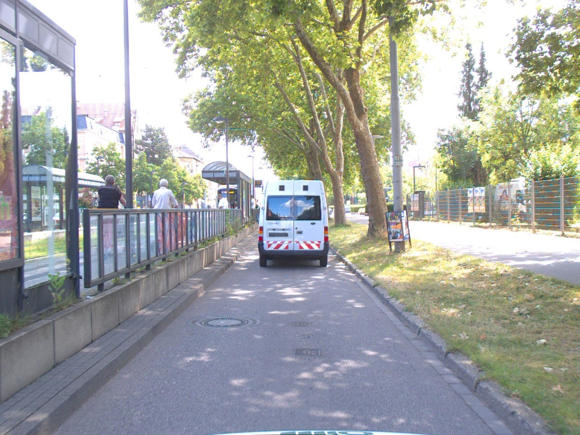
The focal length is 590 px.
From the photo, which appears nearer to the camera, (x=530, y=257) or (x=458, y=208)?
(x=530, y=257)

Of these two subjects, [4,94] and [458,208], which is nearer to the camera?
[4,94]

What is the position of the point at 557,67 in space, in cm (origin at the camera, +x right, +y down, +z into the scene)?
(675, -360, 1466)

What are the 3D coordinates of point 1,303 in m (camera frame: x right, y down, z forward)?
(-2.30, 0.65, 4.68)

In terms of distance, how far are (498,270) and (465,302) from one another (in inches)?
110

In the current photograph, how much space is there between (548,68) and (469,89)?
110 feet

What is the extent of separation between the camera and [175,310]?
843 cm

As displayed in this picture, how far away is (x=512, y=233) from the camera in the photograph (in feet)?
73.5

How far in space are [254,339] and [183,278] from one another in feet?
15.8

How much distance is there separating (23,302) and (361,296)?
6631 millimetres

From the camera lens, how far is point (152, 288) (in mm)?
8844

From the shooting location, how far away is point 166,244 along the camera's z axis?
10633mm

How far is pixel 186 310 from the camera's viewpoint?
9036 millimetres

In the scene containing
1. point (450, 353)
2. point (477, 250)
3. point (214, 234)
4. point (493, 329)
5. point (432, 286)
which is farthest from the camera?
point (214, 234)

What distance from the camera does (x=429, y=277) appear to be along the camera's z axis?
12.0 metres

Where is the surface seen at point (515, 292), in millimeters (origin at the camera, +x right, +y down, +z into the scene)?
(3624, 1153, 9370)

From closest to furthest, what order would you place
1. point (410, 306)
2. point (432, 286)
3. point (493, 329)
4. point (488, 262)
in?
point (493, 329) → point (410, 306) → point (432, 286) → point (488, 262)

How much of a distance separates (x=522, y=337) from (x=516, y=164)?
27699 mm

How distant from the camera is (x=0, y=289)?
4642 mm

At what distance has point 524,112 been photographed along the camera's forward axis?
30.7m

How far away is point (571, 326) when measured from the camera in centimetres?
688

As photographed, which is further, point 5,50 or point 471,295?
point 471,295

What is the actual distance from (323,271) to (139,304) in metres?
7.38
